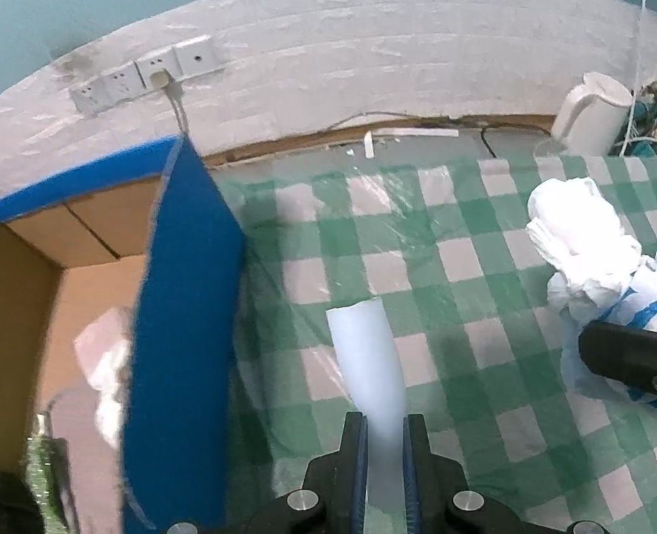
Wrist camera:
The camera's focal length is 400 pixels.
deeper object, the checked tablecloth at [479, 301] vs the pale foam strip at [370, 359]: the checked tablecloth
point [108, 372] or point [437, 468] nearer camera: point [437, 468]
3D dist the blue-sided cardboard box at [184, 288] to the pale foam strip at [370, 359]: 0.117 m
